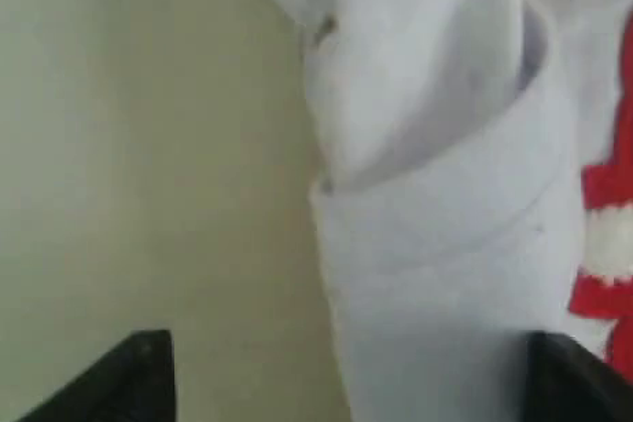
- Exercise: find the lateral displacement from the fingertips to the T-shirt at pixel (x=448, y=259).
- Right by 16 mm.
